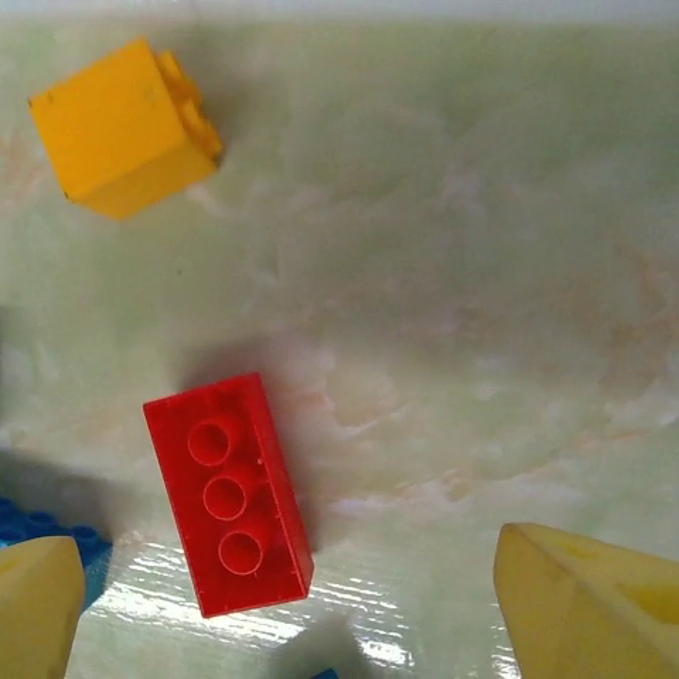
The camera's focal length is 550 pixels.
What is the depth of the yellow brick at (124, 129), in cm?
15.2
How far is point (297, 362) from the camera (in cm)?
17.3
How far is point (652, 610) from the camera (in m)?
0.070
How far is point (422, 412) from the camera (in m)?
0.167
